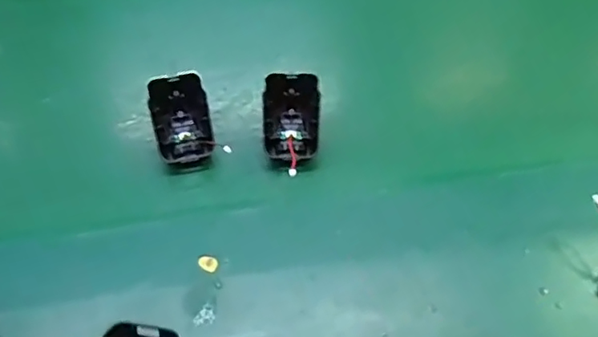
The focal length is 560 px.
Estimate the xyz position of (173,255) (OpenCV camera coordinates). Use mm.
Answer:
(-85, 59, 379)

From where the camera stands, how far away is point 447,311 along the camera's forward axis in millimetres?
360

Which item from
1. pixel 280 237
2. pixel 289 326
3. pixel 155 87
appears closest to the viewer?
pixel 289 326

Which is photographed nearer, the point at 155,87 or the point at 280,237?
the point at 280,237

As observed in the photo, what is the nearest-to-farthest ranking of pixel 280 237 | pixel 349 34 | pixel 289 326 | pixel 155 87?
1. pixel 289 326
2. pixel 280 237
3. pixel 155 87
4. pixel 349 34

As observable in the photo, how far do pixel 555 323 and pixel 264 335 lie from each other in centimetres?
18.5

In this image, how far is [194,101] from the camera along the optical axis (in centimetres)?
44.2

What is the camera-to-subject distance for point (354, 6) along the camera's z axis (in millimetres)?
879

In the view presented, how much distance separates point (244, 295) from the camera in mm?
364

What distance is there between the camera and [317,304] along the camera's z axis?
0.363 m

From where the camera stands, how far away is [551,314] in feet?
1.186

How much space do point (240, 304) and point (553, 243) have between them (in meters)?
0.225

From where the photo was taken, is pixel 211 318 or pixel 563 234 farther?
pixel 563 234

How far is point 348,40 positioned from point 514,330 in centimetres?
64.3

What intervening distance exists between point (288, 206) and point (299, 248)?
0.114 feet

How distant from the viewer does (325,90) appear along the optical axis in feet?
3.062

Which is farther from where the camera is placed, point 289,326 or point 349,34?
point 349,34

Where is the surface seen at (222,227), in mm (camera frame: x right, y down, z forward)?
(-54, 41, 393)

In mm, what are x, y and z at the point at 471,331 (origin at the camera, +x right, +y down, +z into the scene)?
(109, 103, 352)

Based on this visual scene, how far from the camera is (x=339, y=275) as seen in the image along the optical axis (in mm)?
374

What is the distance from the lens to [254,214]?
15.75 inches

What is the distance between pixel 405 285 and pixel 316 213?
80 mm

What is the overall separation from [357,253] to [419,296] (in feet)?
0.163
